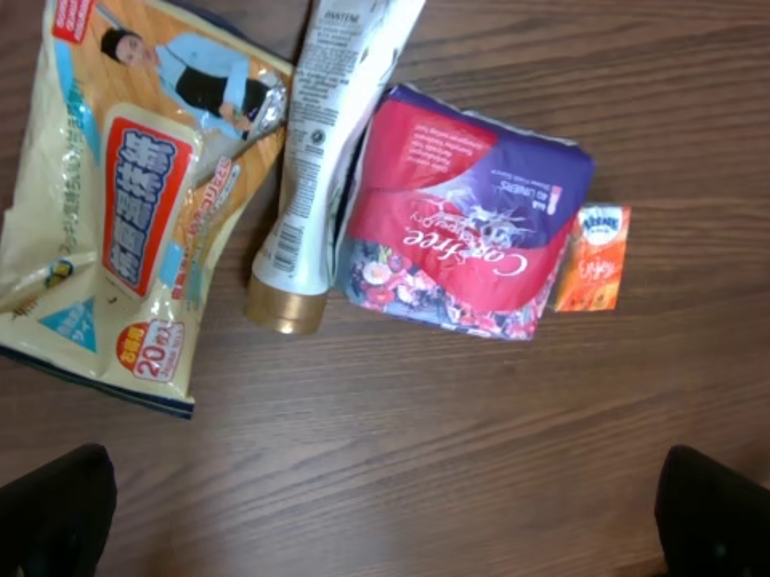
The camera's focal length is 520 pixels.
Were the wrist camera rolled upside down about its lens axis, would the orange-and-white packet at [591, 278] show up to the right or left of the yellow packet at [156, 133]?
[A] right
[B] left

[B]

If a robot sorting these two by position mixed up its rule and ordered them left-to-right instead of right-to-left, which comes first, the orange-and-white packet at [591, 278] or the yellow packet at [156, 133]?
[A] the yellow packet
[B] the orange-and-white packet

[A]

